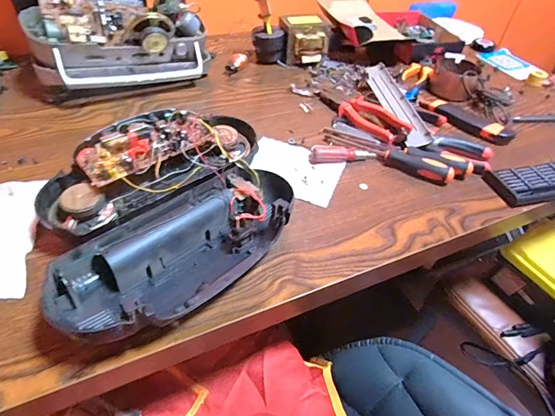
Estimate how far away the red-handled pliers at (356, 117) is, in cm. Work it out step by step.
Opposite edges: (321, 90), (406, 138)
Physical span parallel to the image plane ≈ 16.5 cm
Span in the image = sqrt((406 - 321)^2 + (138 - 90)^2) = 98 px
Focal length ≈ 360 px
Distance from the camera = focal length * physical span / span in the image = 360 * 16.5 / 98 = 60.6 cm
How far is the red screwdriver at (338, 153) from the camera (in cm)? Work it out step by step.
Opposite edges: (308, 159), (377, 155)
Physical span parallel to the image plane ≈ 10.2 cm
Span in the image = sqrt((377 - 308)^2 + (159 - 155)^2) = 69 px
Distance from the camera = focal length * physical span / span in the image = 360 * 10.2 / 69 = 53.2 cm
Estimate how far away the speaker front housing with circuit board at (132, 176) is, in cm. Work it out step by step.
Opposite edges: (38, 218), (243, 120)
Physical span parallel to the image plane ≈ 28.0 cm
Span in the image = sqrt((243 - 38)^2 + (218 - 120)^2) = 227 px
Distance from the camera = focal length * physical span / span in the image = 360 * 28.0 / 227 = 44.4 cm
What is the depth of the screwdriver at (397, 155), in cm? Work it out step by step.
Opposite edges: (323, 134), (454, 178)
Physical span parallel to the image plane ≈ 20.9 cm
Span in the image = sqrt((454 - 323)^2 + (178 - 134)^2) = 138 px
Distance from the camera = focal length * physical span / span in the image = 360 * 20.9 / 138 = 54.5 cm
